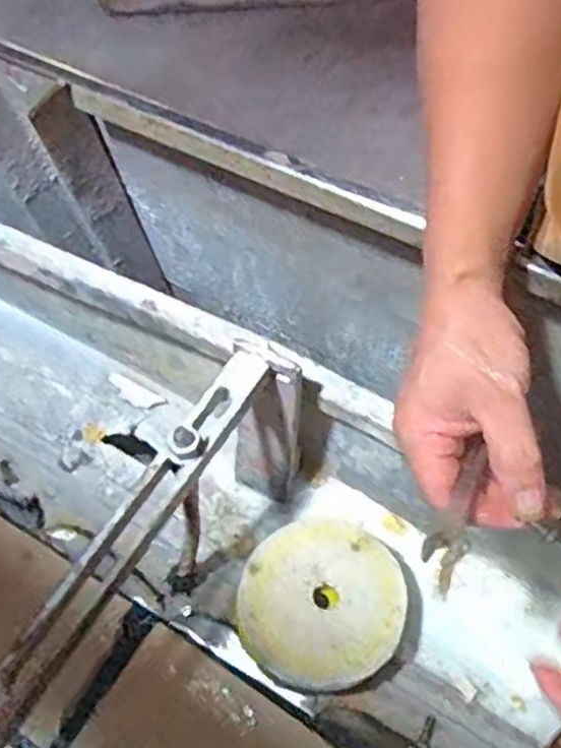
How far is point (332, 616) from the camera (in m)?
0.518
